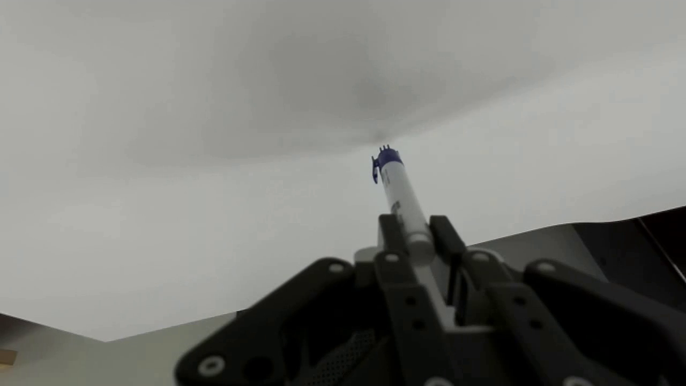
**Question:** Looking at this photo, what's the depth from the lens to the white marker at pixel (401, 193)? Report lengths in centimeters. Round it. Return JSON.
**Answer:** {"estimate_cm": 19}

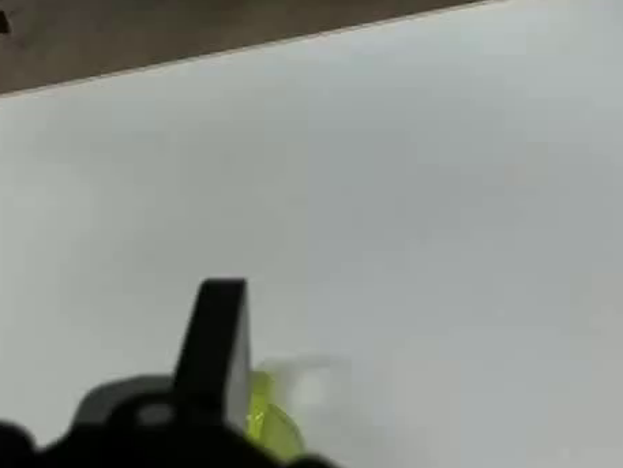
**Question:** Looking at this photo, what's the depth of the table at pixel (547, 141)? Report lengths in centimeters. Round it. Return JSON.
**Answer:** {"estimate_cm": 63}

